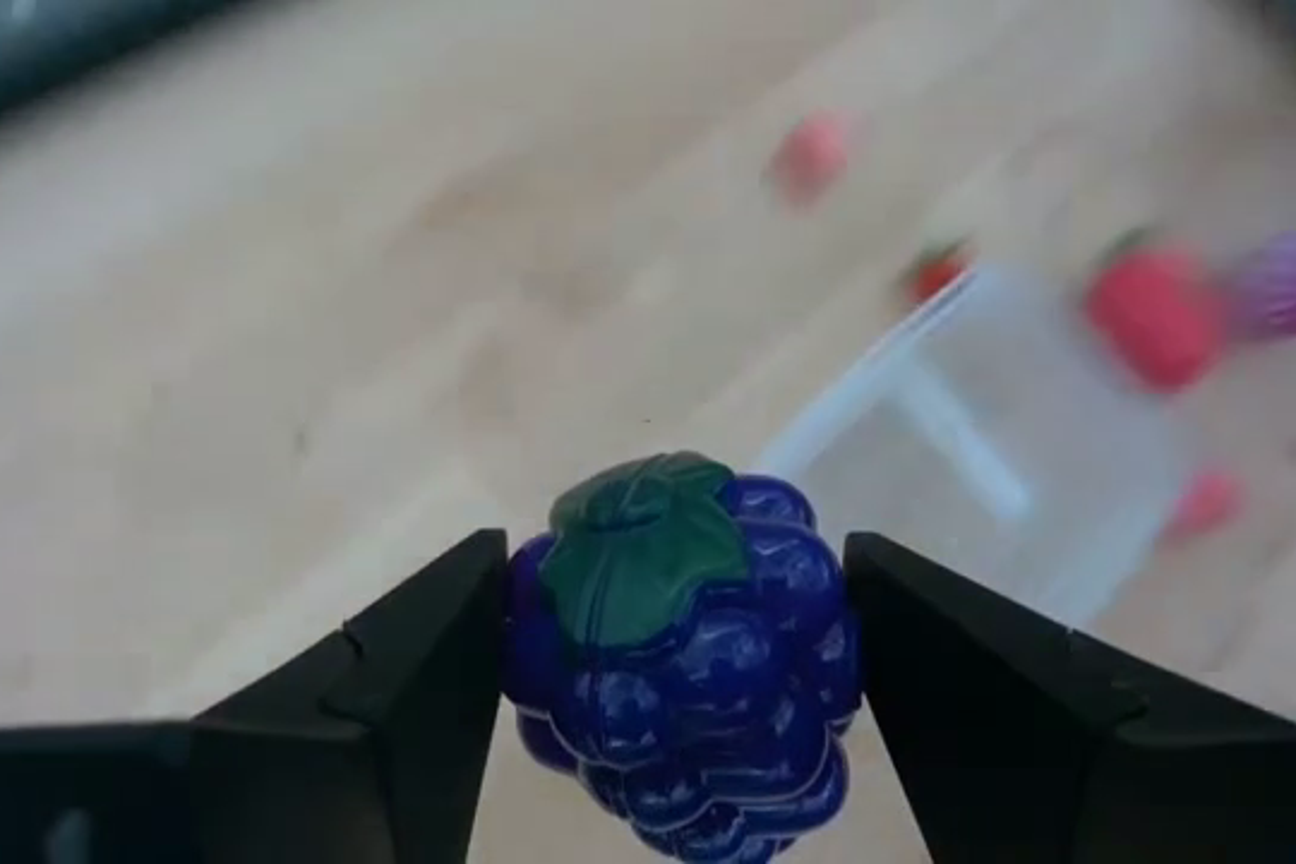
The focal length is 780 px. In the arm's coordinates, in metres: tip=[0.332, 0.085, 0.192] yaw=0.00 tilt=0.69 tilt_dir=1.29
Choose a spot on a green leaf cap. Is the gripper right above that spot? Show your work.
Green leaf cap: at (649, 553)
Going straight down, the gripper lands at: (689, 576)
Gap right in the picture ≈ -0.010 m
Gap up in the picture ≈ 0.000 m
Picture right, in the arm's axes = (cos(yaw), sin(yaw)) = (cos(0.00), sin(0.00)) = (1.000, 0.000)
Picture up, in the arm's axes = (-sin(yaw), cos(yaw)) = (0.000, 1.000)
Move = gap right × picture right + gap up × picture up = -0.010 × (1.000, 0.000) + 0.000 × (0.000, 1.000) = (-0.010, 0.000) m
Target = tip + move = (0.332, 0.085) + (-0.010, 0.000) = (0.322, 0.085) m
Length of the move = √((-0.010)² + 0.000²) = 0.010 m
Lined up (within 0.02 m)? 0.010 < 0.02, so yes
